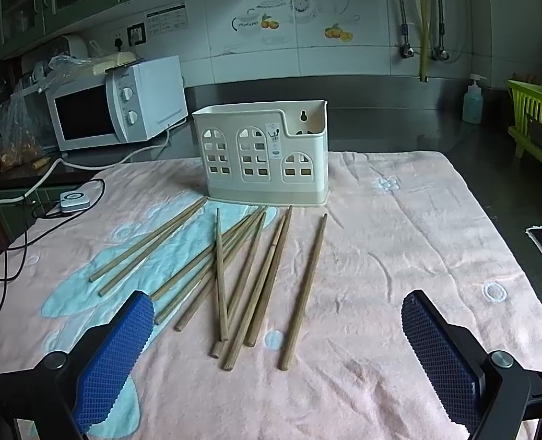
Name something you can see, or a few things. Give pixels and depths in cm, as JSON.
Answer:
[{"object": "towel", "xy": [379, 257], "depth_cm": 34.8}, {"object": "holder", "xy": [262, 159], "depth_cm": 44.8}]

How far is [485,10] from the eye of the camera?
0.71 meters

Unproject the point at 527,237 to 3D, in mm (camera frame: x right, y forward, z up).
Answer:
(373, 359, -31)

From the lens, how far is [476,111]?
836 mm

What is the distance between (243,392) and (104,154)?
901mm

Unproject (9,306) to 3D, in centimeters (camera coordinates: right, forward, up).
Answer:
(-35.1, 31.4, -12.1)

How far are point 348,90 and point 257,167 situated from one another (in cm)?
77.5

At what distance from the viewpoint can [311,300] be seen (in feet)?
1.01

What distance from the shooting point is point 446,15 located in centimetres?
83.9

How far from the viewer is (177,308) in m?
0.31

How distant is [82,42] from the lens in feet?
3.34

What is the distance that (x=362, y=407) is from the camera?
204mm

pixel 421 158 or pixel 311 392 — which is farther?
pixel 421 158

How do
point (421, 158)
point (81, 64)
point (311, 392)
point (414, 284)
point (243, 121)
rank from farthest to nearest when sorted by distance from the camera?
point (81, 64)
point (421, 158)
point (243, 121)
point (414, 284)
point (311, 392)

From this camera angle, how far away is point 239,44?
104.9 cm

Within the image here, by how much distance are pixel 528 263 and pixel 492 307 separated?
13.3 cm

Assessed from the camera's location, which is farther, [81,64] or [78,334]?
[81,64]

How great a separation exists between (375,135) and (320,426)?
731 mm
